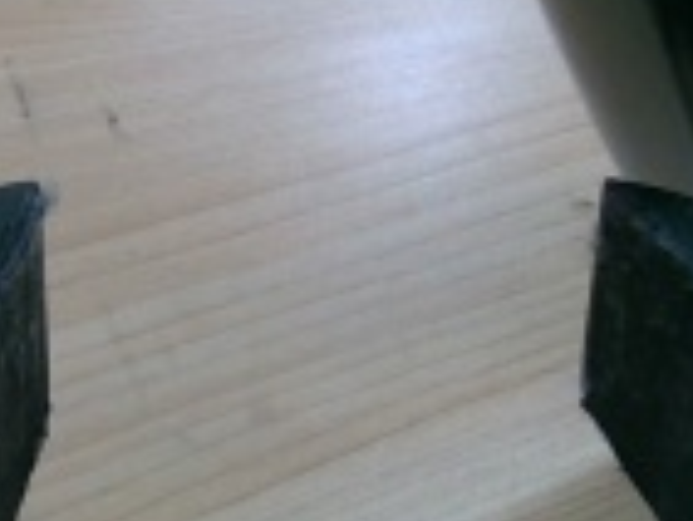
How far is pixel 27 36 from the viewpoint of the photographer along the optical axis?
0.302m

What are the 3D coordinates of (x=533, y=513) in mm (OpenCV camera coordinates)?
(33, 46, 206)

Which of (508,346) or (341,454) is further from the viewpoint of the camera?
(508,346)

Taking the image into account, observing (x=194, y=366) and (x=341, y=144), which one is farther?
(x=341, y=144)

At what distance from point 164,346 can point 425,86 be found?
11.7 centimetres

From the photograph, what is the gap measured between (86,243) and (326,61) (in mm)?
97

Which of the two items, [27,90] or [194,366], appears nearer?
[194,366]

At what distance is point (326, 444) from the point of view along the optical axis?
0.695 ft

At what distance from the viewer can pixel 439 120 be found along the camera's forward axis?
0.290 metres

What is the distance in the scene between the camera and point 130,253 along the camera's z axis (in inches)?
9.58

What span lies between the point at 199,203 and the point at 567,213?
8.9cm

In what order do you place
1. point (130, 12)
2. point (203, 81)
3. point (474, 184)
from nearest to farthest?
point (474, 184) < point (203, 81) < point (130, 12)

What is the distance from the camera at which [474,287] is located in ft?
0.808

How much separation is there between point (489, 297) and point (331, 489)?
0.206 ft

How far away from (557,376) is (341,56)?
122 mm

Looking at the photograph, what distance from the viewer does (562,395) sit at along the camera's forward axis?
0.227 m

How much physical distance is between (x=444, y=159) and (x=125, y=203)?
82 millimetres

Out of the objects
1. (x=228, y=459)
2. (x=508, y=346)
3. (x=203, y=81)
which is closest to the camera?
(x=228, y=459)

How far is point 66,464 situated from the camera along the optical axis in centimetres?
20.2

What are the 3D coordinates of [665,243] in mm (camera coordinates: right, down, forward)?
(26, -2, 93)

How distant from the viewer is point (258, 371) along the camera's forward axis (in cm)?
22.3

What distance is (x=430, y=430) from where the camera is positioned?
217 millimetres

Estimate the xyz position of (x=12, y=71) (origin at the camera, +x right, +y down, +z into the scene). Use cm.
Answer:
(-9.4, -5.3, 29.0)
